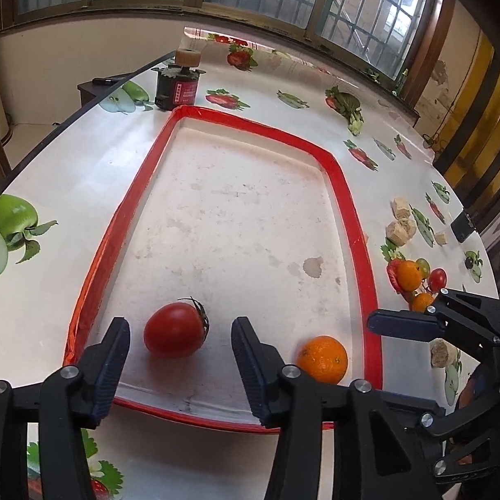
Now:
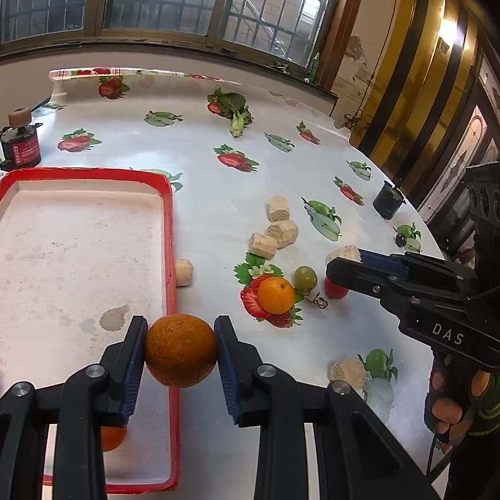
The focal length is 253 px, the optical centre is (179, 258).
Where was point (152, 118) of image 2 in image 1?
[284, 98]
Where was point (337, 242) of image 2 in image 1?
[432, 248]
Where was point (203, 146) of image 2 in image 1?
[336, 136]
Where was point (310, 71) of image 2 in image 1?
[398, 85]
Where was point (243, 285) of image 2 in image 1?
[387, 262]
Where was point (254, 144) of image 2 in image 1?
[369, 145]
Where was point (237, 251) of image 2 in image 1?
[380, 234]
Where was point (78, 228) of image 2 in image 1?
[264, 178]
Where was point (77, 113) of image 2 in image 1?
[212, 74]
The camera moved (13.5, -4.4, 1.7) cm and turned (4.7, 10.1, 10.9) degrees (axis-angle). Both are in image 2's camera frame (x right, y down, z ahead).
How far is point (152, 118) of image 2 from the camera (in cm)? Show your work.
Same point in image 1: (284, 98)
Lens distortion: too large to triangulate
Depth by eye ≈ 46.6 cm
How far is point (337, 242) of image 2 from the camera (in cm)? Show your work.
Same point in image 1: (432, 248)
Lens distortion: too large to triangulate
Depth by eye ≈ 31.6 cm
